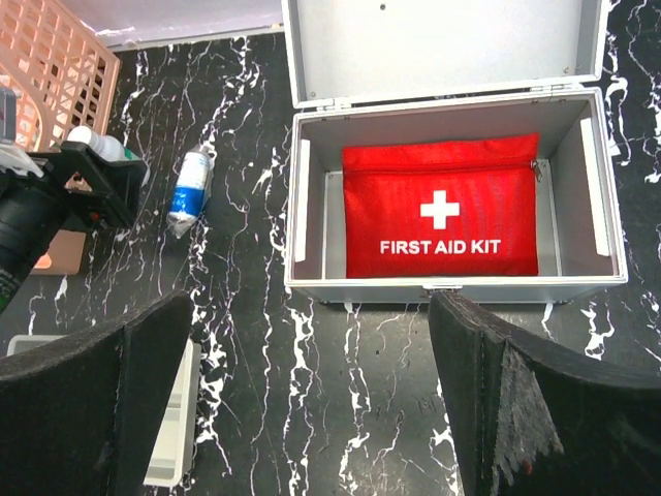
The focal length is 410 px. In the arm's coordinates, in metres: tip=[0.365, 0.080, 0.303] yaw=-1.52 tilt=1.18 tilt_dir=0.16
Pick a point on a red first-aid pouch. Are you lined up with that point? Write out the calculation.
Red first-aid pouch: at (435, 209)
Where the gripper would land if it went straight down: (383, 345)
Gap right in the picture ≈ 0.059 m
Gap up in the picture ≈ 0.125 m
Picture right, in the arm's axes = (cos(yaw), sin(yaw)) = (cos(-1.52), sin(-1.52)) = (0.051, -0.999)
Picture up, in the arm's axes = (-sin(yaw), cos(yaw)) = (0.999, 0.051)
Move = gap right × picture right + gap up × picture up = 0.059 × (0.051, -0.999) + 0.125 × (0.999, 0.051) = (0.128, -0.053) m
Goal = tip + move = (0.365, 0.080) + (0.128, -0.053) = (0.493, 0.027) m
Length of the move = √(0.128² + (-0.053)²) = 0.139 m
Lined up (within 0.02 m)? 0.139 ≥ 0.02, so no
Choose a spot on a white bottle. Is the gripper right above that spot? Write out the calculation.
White bottle: at (106, 147)
Where the gripper would land if it went straight down: (383, 345)
Gap right in the picture ≈ -0.298 m
Gap up in the picture ≈ 0.219 m
Picture right, in the arm's axes = (cos(yaw), sin(yaw)) = (cos(-1.52), sin(-1.52)) = (0.051, -0.999)
Picture up, in the arm's axes = (-sin(yaw), cos(yaw)) = (0.999, 0.051)
Move = gap right × picture right + gap up × picture up = -0.298 × (0.051, -0.999) + 0.219 × (0.999, 0.051) = (0.204, 0.309) m
Goal = tip + move = (0.365, 0.080) + (0.204, 0.309) = (0.569, 0.389) m
Length of the move = √(0.204² + 0.309²) = 0.370 m
Lined up (within 0.02 m)? 0.370 ≥ 0.02, so no
